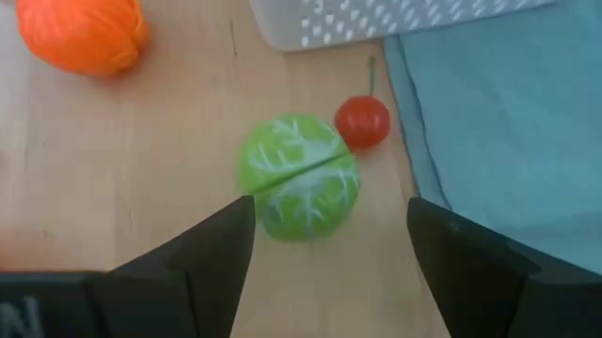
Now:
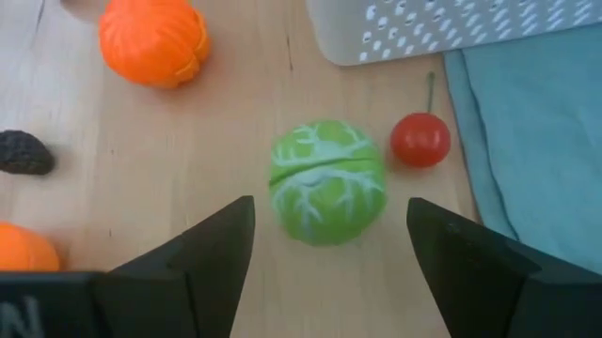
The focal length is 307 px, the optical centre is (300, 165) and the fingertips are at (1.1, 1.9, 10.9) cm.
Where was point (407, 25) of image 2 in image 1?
[343, 10]
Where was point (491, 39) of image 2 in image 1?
[424, 25]
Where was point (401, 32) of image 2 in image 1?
[338, 17]
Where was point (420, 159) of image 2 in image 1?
[363, 139]
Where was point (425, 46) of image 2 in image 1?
[363, 31]
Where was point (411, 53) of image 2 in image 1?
[351, 39]
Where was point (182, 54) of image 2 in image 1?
[117, 39]
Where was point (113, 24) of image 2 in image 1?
[32, 6]
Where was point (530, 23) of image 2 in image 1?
[457, 10]
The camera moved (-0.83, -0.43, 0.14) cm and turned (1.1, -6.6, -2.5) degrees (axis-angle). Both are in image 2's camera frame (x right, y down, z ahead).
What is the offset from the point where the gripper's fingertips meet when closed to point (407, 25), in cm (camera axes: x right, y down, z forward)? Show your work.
Match in image 1: (343, 10)
Lens distortion: small
With the camera's turn undone = (343, 10) rotated by (-1.1, 6.6, 2.5) degrees = (386, 16)
Disparity in x = 386 - 407 = -21 px
Pixels from centre = 386 - 300 = 86 px
Depth = (focal length * move right - pixels from centre * move ahead) / disparity = (307 * (-0.83) - 86 * 0.14) / (-21) = (-254.81 - 12.04) / (-21) = -266.85 / (-21) = 12.7 cm
Right of the camera = (x - centre x) * depth / focal length = (407 - 300) * 12.7 / 307 = 4.4 cm
Down from the camera = (y - centre y) * depth / focal length = (25 - 165) * 12.7 / 307 = -5.8 cm
Offset = (right, down, depth) - fingertips = (4.4, -5.8, 12.7) - (1.1, 1.9, 10.9) = (3.3, -7.7, 1.8) cm
If I closed now, would that point be between the fingertips? no
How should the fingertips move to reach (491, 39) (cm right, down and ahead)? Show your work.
Match in image 1: (424, 25)
Lens distortion: small
With the camera's turn undone = (424, 25) rotated by (-1.1, 6.6, 2.5) degrees = (472, 31)
Disparity in x = 472 - 491 = -19 px
Pixels from centre = 472 - 300 = 172 px
Depth = (focal length * move right - pixels from centre * move ahead) / disparity = (307 * (-0.83) - 172 * 0.14) / (-19) = (-254.81 - 24.08) / (-19) = -278.89 / (-19) = 14.7 cm
Right of the camera: about 9.3 cm
Down from the camera: about -6.1 cm
Offset = (right, down, depth) - fingertips = (9.3, -6.1, 14.7) - (1.1, 1.9, 10.9) = (8.2, -8.0, 3.8) cm
If I closed now, would that point be between the fingertips? no
